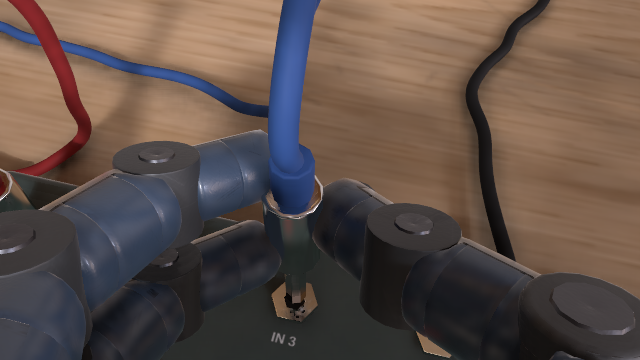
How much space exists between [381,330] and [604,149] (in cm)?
16.6

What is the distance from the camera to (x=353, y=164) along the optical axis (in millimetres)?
253

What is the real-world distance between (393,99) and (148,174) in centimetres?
19.7

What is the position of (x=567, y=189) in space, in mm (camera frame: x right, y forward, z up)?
(113, 247, -4)

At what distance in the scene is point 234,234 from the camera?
0.403 feet

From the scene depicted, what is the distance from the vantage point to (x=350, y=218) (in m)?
0.111

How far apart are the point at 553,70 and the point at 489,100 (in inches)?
1.76

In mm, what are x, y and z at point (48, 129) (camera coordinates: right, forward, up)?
(-130, 260, 24)

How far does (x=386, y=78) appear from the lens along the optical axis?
0.935 feet

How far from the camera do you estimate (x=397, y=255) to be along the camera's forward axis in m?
0.098

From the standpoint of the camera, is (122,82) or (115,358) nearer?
(115,358)

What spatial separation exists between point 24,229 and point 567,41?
0.304m

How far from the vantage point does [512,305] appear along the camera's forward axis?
0.086 metres

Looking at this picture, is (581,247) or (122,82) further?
(122,82)

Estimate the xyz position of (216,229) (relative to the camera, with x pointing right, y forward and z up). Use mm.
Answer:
(-34, 180, -16)

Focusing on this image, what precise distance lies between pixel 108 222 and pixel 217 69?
0.213 metres

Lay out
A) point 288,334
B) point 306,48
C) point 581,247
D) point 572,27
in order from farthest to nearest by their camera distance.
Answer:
point 572,27
point 581,247
point 288,334
point 306,48

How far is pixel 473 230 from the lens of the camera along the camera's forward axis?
234mm

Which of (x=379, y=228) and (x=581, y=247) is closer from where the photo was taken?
(x=379, y=228)

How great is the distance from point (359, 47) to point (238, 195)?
20.6 cm

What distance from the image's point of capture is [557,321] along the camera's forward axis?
0.259ft

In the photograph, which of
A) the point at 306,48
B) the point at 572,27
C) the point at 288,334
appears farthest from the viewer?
the point at 572,27

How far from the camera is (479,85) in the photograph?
277 mm
